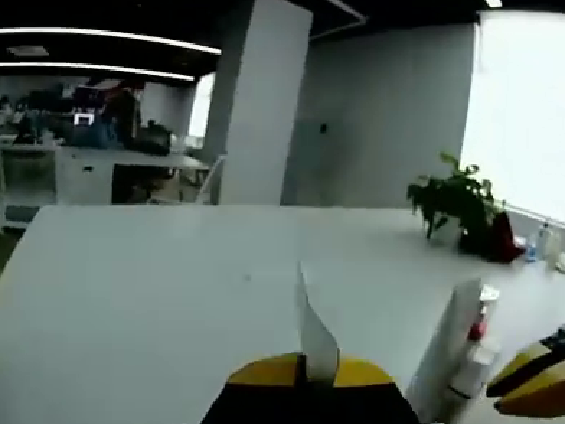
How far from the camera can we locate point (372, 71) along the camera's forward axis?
9.799 ft

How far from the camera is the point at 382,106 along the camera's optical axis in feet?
9.51

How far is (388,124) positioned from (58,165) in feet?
9.26

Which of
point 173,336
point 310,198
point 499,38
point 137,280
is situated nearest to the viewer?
point 173,336

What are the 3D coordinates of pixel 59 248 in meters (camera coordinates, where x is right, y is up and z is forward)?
(-0.486, -0.077, 0.532)

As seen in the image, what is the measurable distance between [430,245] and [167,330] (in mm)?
967

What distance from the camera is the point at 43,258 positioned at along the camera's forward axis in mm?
469

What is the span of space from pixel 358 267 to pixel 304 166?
313.8cm

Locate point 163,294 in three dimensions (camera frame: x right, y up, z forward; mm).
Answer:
(-199, -136, 470)

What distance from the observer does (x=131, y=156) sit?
2.46 m

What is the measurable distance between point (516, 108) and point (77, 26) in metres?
5.66

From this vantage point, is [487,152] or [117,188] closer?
[487,152]

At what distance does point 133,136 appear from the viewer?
10.739 ft

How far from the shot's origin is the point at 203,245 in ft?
2.37

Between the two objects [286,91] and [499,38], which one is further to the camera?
[286,91]

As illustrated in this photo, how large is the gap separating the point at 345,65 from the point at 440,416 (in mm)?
3674

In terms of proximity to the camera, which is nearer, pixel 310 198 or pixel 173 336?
pixel 173 336

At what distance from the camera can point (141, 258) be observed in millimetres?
583

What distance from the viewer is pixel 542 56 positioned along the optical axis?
5.053ft

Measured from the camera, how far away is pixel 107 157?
2.16 m

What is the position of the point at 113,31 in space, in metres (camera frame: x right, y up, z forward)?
(-2.641, 2.745, 3.544)

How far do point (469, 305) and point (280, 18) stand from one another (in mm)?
3250

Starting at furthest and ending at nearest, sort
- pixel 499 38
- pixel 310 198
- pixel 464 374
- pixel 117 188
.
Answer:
1. pixel 310 198
2. pixel 117 188
3. pixel 499 38
4. pixel 464 374
